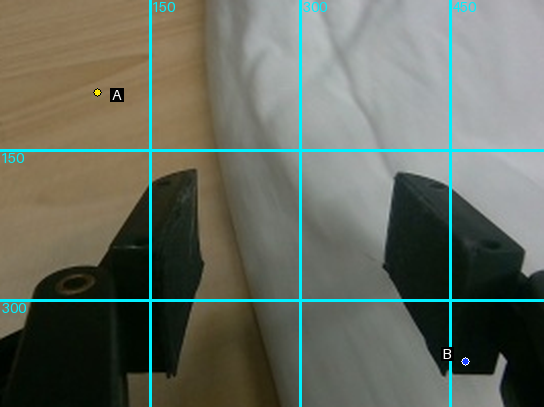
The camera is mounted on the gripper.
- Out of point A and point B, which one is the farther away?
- Point A.
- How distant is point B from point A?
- 157 mm.
